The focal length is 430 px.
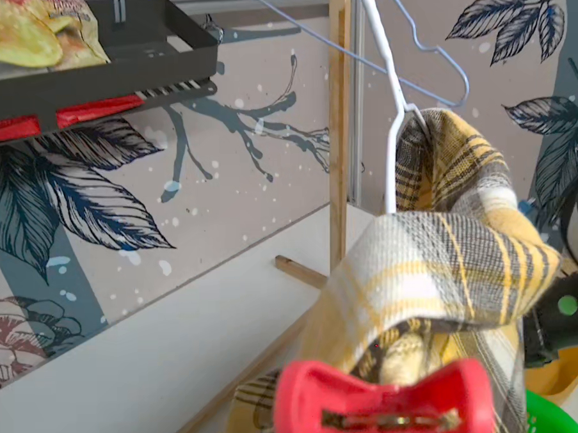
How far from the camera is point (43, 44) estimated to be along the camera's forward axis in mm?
464

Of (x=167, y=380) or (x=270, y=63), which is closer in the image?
(x=167, y=380)

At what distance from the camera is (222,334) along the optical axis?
68.6cm

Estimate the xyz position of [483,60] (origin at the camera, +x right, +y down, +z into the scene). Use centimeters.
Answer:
(34.3, -25.7, 72.0)

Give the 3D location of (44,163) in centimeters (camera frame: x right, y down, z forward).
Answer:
(-31.1, -6.2, 65.9)

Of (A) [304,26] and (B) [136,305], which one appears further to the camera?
(A) [304,26]

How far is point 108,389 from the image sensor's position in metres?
0.62

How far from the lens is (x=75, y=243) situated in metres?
0.71

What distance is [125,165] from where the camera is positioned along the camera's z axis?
733 millimetres

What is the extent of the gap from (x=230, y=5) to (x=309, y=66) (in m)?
0.26

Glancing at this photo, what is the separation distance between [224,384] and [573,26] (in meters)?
0.71

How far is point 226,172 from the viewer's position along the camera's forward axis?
0.86 meters

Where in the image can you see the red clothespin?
(381, 421)

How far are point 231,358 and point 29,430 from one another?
238 mm

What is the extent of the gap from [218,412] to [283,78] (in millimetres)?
592

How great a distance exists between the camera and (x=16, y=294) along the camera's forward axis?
67.5 cm

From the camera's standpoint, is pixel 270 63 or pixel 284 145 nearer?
pixel 270 63

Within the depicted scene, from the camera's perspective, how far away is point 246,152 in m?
0.88
